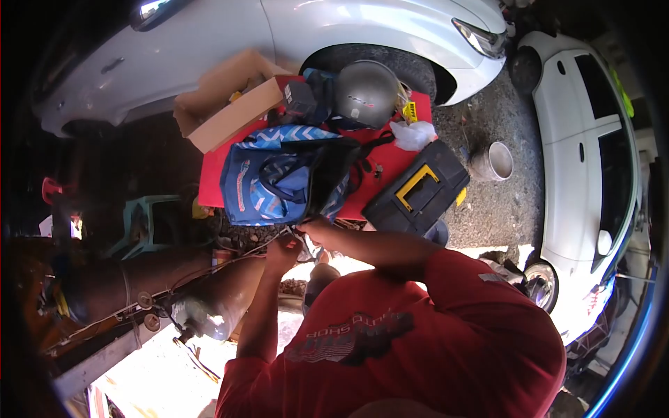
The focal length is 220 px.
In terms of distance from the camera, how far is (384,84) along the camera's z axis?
59.6 cm

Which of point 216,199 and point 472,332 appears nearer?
point 472,332

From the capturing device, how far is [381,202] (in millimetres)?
627

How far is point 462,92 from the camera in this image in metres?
0.894

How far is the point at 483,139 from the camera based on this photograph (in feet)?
5.299

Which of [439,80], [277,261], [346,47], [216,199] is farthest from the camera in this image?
[439,80]

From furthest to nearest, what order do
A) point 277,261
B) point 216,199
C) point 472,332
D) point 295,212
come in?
point 216,199 → point 295,212 → point 277,261 → point 472,332

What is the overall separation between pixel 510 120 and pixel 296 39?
7.648 ft

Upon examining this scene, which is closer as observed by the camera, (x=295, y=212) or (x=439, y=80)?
(x=295, y=212)

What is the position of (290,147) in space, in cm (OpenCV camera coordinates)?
(-15.0, -21.1, 67.3)

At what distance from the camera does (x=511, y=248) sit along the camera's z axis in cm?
157.1

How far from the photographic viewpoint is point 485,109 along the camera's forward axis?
1638 mm

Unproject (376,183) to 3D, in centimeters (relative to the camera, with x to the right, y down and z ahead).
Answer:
(15.4, -10.8, 80.5)

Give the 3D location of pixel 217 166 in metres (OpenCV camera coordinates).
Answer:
(-0.484, -0.185, 0.760)

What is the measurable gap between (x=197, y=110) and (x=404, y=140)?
843mm

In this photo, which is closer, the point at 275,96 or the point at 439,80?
the point at 275,96

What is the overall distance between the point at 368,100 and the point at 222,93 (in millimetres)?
607

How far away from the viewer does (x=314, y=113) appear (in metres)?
0.626

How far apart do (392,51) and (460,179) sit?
67.5cm

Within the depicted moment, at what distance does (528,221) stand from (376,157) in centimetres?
206.7

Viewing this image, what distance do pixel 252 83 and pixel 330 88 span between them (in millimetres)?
374

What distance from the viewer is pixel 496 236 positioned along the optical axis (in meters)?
1.577

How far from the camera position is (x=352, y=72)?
1.932ft
